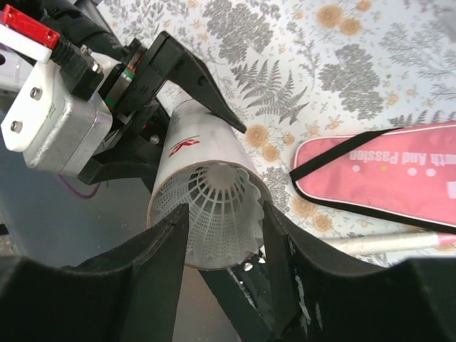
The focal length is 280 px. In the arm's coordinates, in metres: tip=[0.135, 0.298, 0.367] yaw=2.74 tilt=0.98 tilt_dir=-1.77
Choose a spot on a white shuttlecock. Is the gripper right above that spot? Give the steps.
White shuttlecock: pixel (222, 197)
Going straight down, the gripper lands at: (240, 207)
Gap right in the picture ≈ -0.015 m
Gap up in the picture ≈ 0.007 m
Picture right, in the arm's axes = (cos(yaw), sin(yaw)) = (cos(2.74), sin(2.74)) = (-0.920, 0.391)
Picture up, in the arm's axes = (-sin(yaw), cos(yaw)) = (-0.391, -0.920)
Move = gap right · picture right + gap up · picture up = -0.015 · (-0.920, 0.391) + 0.007 · (-0.391, -0.920) = (0.011, -0.012) m
New position = tip + move = (0.135, 0.298) + (0.011, -0.012) = (0.146, 0.286) m
Length of the move = √(0.011² + (-0.012)²) = 0.016 m
Lined up (within 0.02 m)? 0.016 < 0.02, so yes
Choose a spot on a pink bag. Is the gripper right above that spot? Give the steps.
Pink bag: pixel (393, 174)
Going straight down, the gripper lands at: (240, 207)
Gap right in the picture ≈ 0.162 m
Gap up in the picture ≈ 0.038 m
Picture right, in the arm's axes = (cos(yaw), sin(yaw)) = (cos(2.74), sin(2.74)) = (-0.920, 0.391)
Picture up, in the arm's axes = (-sin(yaw), cos(yaw)) = (-0.391, -0.920)
Move = gap right · picture right + gap up · picture up = 0.162 · (-0.920, 0.391) + 0.038 · (-0.391, -0.920) = (-0.164, 0.028) m
New position = tip + move = (0.135, 0.298) + (-0.164, 0.028) = (-0.029, 0.326) m
Length of the move = √((-0.164)² + 0.028²) = 0.166 m
Lined up (within 0.02 m)? 0.166 ≥ 0.02, so no
